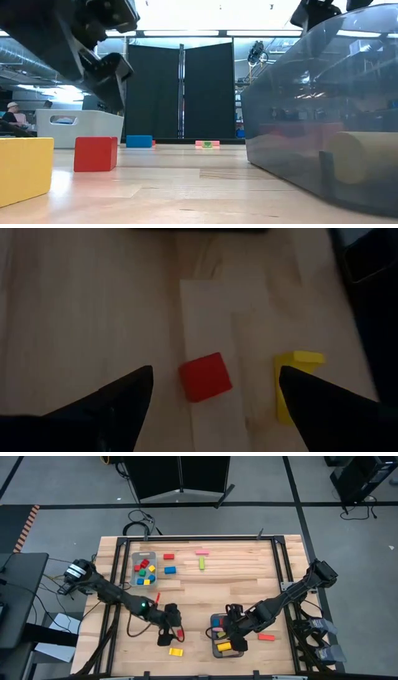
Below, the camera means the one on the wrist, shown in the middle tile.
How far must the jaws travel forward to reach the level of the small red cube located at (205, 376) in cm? 3.5
